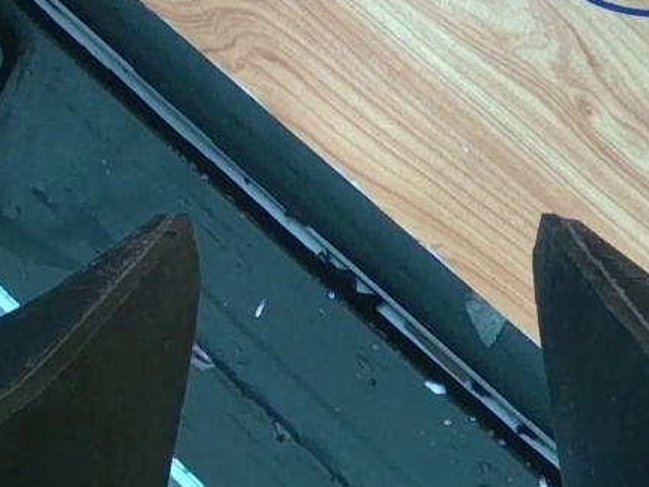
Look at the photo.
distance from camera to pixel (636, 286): 10.9 cm
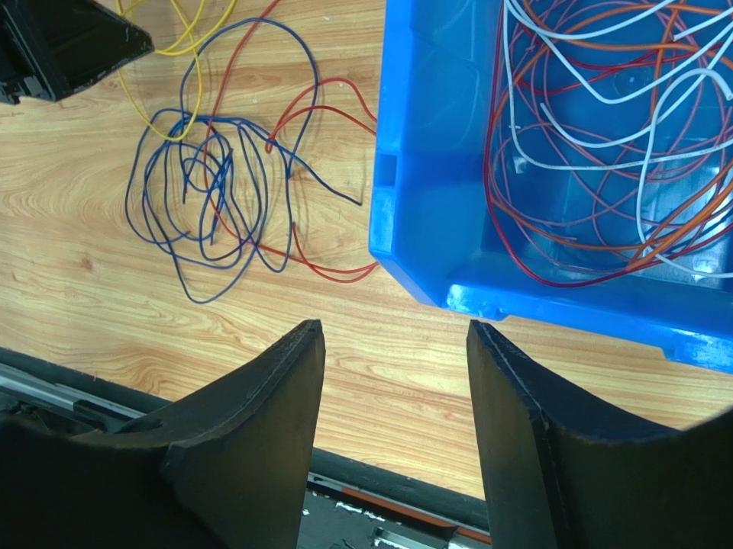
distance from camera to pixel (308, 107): 31.6 cm
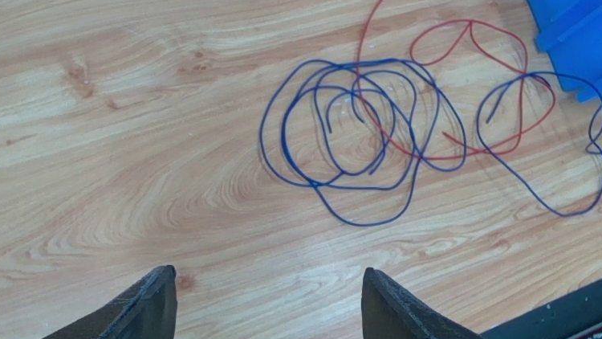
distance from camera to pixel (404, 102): 44.9 cm
